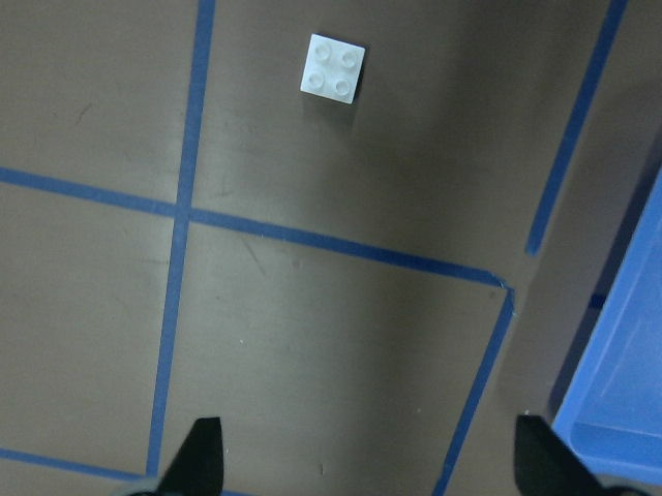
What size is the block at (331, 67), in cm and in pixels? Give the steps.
True size ~ 3.2 cm
Edge pixels: (324, 96), (339, 41)
Size in the image = sqrt((339 - 324)**2 + (96 - 41)**2) = 57 px
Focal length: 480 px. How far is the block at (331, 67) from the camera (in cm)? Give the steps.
Depth = focal length * true size / size in the image = 480 * 3.2 / 57 = 26.9 cm
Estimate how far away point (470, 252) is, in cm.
33.8
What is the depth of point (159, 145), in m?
0.315
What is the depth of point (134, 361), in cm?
37.1
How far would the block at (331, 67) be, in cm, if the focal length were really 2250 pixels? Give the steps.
Depth = focal length * true size / size in the image = 2250 * 3.2 / 57 = 126.3 cm
